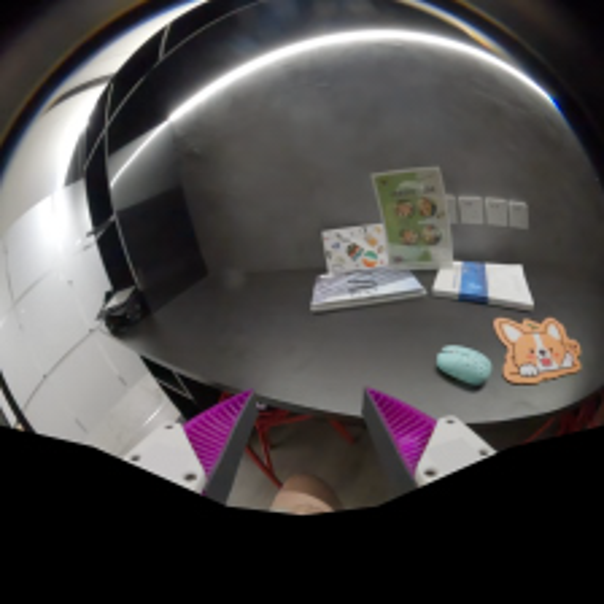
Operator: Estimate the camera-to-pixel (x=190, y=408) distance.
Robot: 149.7 centimetres
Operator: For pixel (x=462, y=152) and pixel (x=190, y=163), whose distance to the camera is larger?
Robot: pixel (x=190, y=163)
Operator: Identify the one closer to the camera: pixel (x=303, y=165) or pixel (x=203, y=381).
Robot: pixel (x=203, y=381)
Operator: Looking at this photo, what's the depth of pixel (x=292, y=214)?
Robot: 85.3 centimetres
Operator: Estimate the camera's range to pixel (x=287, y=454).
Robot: 121.2 centimetres
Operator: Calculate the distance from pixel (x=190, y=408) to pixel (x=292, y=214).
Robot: 153.5 centimetres
